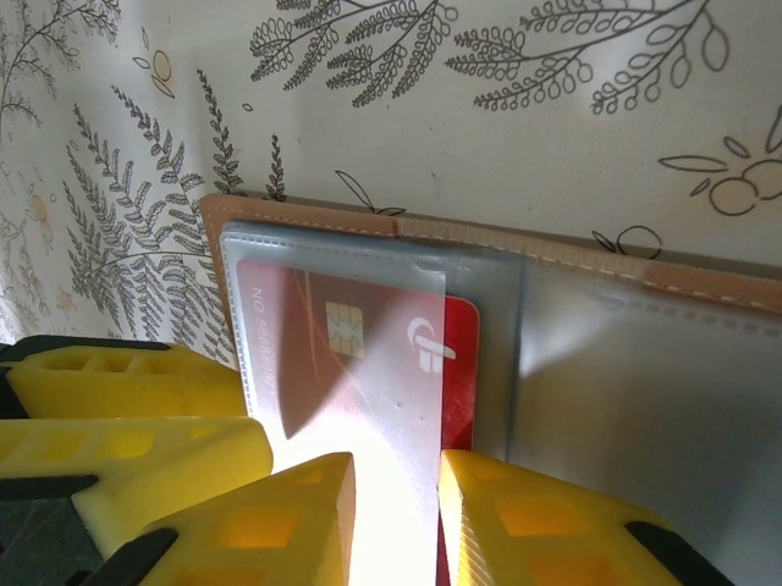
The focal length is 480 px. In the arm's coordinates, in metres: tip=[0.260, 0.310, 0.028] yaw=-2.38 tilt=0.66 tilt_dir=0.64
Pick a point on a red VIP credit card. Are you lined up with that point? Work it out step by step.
Red VIP credit card: pixel (362, 369)
Spot straight below the gripper: (417, 457)
Error right in the picture ≈ -0.013 m
Error up in the picture ≈ 0.018 m
Picture right, in the arm's axes = (cos(yaw), sin(yaw)) = (cos(-2.38), sin(-2.38)) = (-0.724, -0.690)
Picture up, in the arm's axes = (-sin(yaw), cos(yaw)) = (0.690, -0.724)
Move = error right * picture right + error up * picture up = -0.013 * (-0.724, -0.690) + 0.018 * (0.690, -0.724) = (0.022, -0.004) m
Target = tip + move = (0.260, 0.310) + (0.022, -0.004) = (0.282, 0.306) m
Length of the move = sqrt(0.022^2 + (-0.004)^2) = 0.022 m
Lined up (within 0.02 m)? 0.022 >= 0.02, so no
